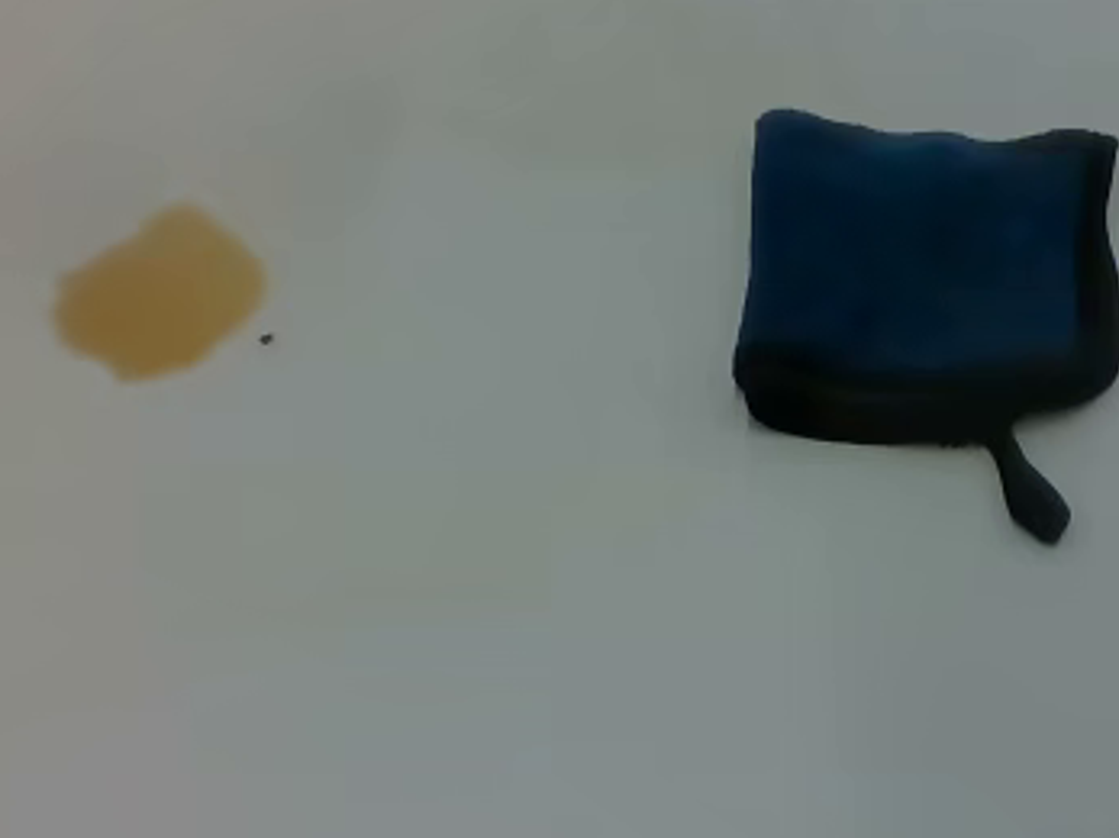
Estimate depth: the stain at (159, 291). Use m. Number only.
0.605
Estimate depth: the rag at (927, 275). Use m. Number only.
0.582
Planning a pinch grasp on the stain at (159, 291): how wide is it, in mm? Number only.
60
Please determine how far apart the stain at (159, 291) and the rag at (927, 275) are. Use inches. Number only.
9.2
